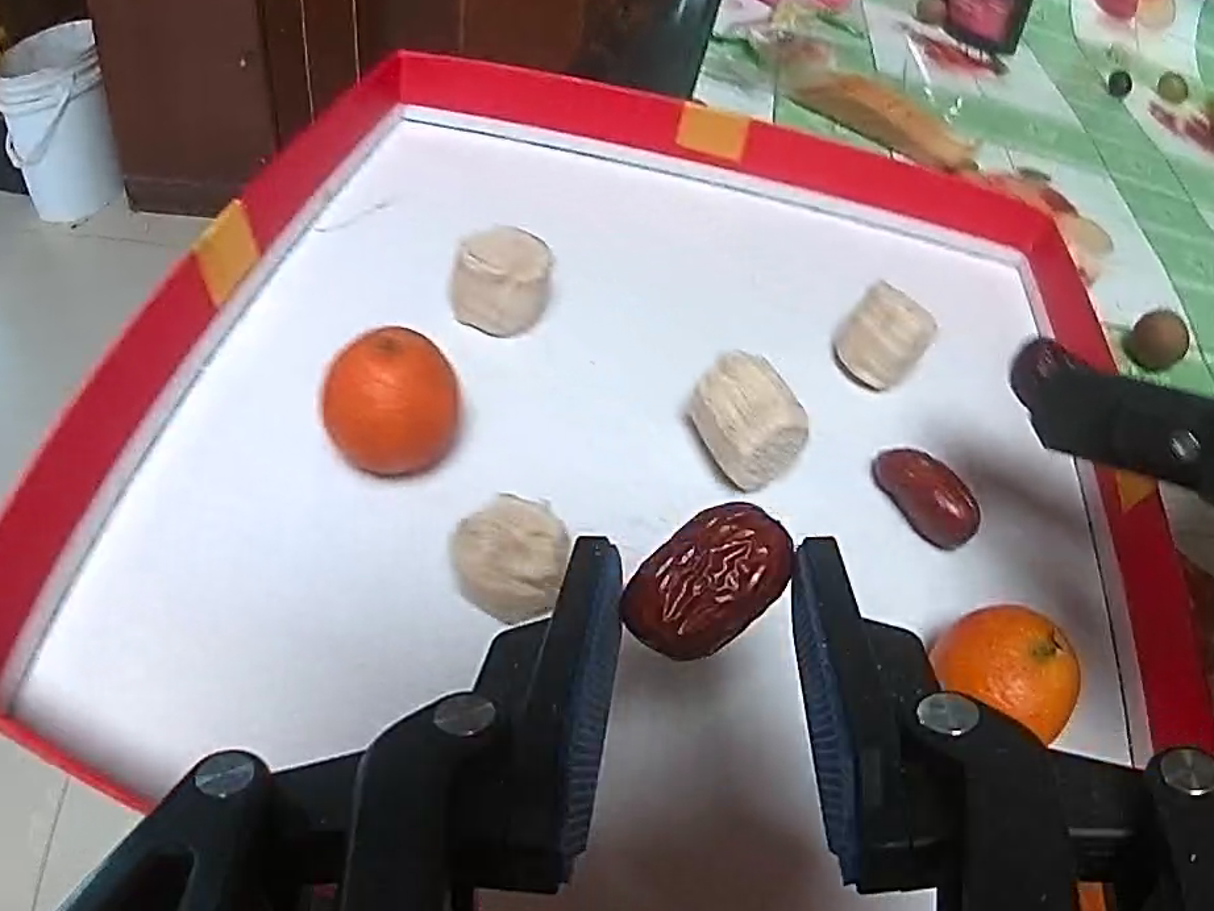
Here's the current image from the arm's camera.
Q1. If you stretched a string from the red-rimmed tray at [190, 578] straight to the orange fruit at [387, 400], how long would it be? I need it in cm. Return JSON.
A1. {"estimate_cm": 6.2}

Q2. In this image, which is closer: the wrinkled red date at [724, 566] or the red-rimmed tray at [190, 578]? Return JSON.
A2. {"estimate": "wrinkled red date"}

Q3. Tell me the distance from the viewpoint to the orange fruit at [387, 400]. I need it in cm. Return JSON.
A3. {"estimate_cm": 16.2}

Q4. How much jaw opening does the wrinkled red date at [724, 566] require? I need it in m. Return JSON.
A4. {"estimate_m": 0.017}

